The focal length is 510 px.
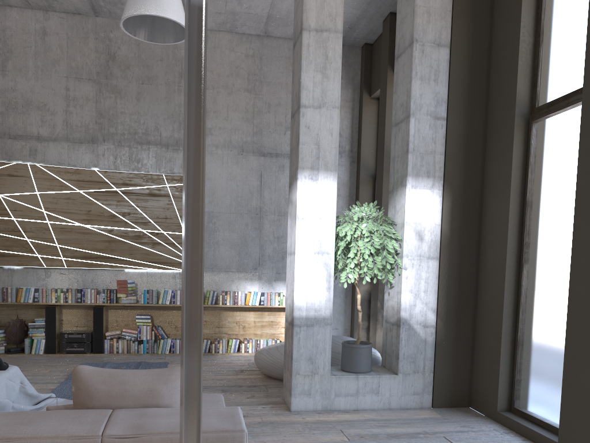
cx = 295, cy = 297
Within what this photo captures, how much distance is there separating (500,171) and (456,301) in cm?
140

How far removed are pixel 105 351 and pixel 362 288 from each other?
4.27m

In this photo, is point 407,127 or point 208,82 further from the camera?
point 208,82

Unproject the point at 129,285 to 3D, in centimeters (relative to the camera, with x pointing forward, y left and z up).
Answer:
(774, 253, 18)

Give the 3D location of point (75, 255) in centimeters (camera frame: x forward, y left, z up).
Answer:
(776, 337, 65)

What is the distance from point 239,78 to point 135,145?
1980 millimetres

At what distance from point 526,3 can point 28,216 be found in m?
6.84

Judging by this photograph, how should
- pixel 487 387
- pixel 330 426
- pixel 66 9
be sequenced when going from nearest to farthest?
pixel 330 426 → pixel 487 387 → pixel 66 9

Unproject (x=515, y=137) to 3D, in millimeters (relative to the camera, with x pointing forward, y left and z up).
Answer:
(4850, -2121, 1536)

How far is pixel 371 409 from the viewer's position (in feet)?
17.5

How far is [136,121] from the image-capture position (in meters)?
7.87

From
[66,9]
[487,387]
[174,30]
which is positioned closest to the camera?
[174,30]

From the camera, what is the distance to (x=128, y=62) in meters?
7.78

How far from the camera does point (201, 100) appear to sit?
60.7 inches

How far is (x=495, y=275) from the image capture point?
5103 millimetres

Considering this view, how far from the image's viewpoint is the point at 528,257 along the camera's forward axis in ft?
16.1

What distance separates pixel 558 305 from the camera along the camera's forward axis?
4504 mm

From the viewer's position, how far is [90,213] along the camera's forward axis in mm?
7753

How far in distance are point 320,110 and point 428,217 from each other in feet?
5.10

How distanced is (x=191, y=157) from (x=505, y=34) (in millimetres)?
4740

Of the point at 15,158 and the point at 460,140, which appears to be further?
the point at 15,158

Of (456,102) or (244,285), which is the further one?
(244,285)

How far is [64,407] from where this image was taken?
100 inches
